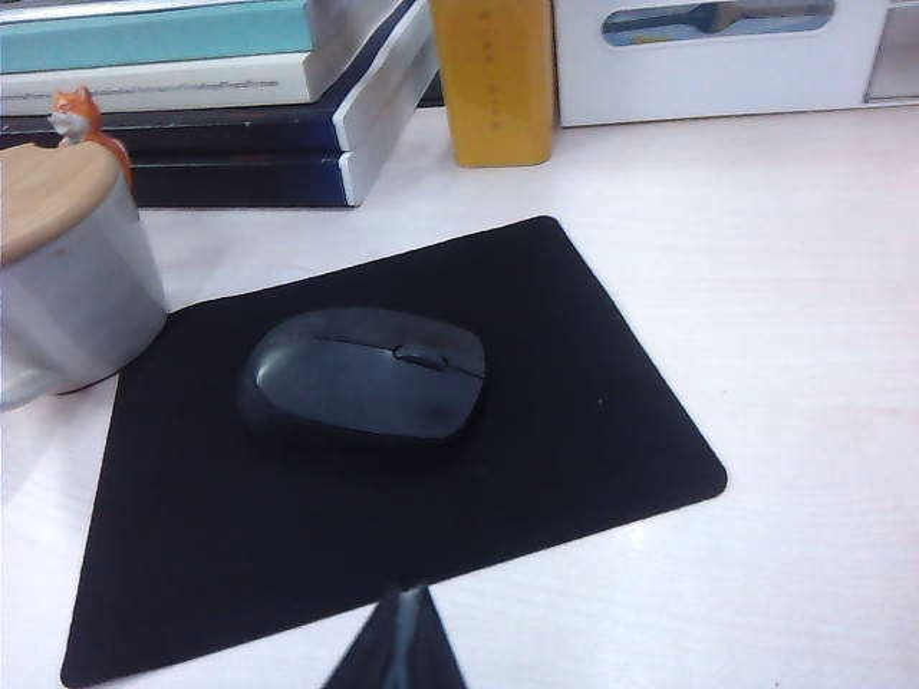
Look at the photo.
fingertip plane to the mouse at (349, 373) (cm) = 13
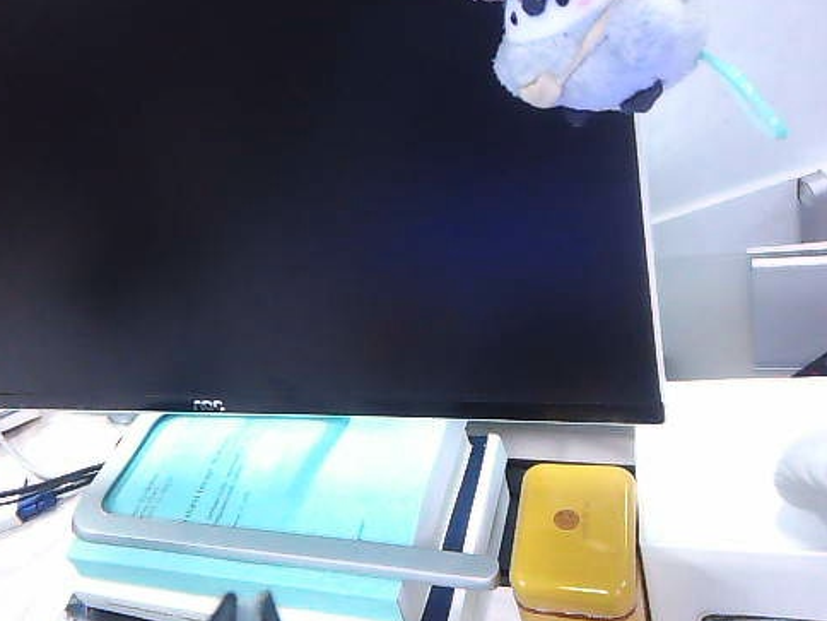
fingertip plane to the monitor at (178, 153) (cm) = 29
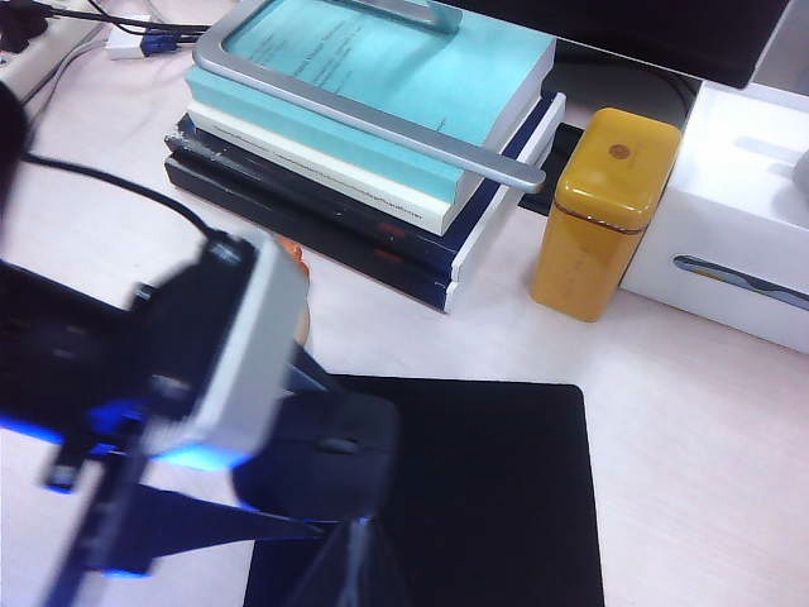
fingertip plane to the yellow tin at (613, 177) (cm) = 28
